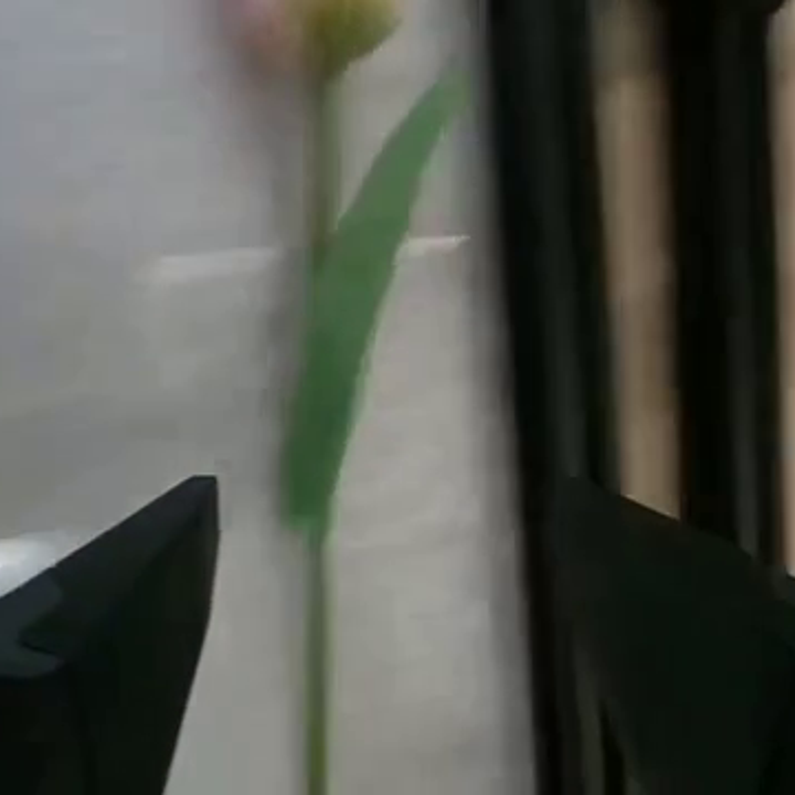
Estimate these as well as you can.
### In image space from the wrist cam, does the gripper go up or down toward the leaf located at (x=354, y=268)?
Up.

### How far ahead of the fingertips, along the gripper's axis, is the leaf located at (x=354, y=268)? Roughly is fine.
Roughly 0.08 m.

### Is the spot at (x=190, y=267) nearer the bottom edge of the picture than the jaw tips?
No.

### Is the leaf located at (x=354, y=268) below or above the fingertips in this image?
Above.

